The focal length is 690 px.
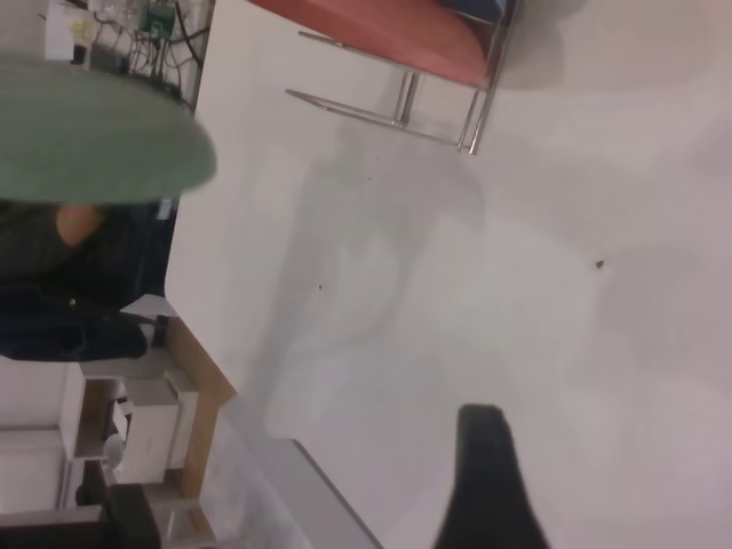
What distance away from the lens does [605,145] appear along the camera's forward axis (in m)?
0.355

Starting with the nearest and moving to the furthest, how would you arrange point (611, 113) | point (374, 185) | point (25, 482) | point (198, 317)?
point (611, 113) → point (374, 185) → point (198, 317) → point (25, 482)

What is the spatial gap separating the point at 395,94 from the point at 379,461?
0.889 ft

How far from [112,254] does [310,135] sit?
1.258 meters

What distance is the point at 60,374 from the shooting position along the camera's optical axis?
3043mm

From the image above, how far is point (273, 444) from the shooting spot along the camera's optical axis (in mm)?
637

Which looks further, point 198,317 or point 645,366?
point 198,317

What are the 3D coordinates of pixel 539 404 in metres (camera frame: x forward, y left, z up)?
(0.379, -0.097, -0.067)

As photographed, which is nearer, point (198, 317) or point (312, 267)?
point (312, 267)

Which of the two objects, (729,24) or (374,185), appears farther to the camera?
(374,185)

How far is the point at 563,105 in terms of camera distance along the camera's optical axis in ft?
1.251

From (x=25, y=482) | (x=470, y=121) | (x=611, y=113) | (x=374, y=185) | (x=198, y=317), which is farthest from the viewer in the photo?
(x=25, y=482)

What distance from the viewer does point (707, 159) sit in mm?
309

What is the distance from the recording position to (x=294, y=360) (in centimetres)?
62.3

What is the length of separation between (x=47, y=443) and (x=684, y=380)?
10.499 feet

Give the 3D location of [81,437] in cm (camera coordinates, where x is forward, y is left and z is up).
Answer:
(287.9, 114.0, -64.5)

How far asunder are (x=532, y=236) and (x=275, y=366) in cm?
33.5

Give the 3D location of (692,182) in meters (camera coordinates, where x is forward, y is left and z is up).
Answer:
(0.314, -0.149, 0.044)

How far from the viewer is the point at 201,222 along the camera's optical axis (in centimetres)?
85.5

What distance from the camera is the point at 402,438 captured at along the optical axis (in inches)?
18.88

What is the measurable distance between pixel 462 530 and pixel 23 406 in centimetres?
330.2

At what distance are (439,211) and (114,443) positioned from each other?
2577 millimetres

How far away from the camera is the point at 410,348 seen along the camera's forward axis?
0.480m
